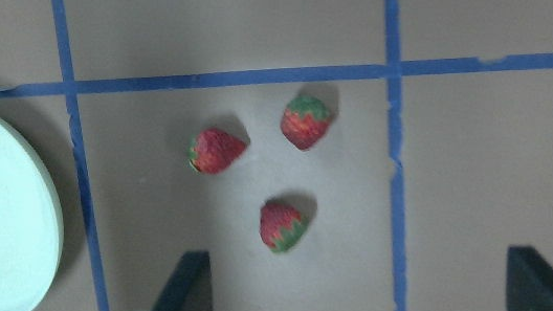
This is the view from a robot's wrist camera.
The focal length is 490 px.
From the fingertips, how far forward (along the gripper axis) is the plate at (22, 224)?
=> 21.1 centimeters
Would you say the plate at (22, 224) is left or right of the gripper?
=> Left
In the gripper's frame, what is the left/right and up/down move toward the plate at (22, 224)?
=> 24.7 centimeters left; 7.4 centimeters down
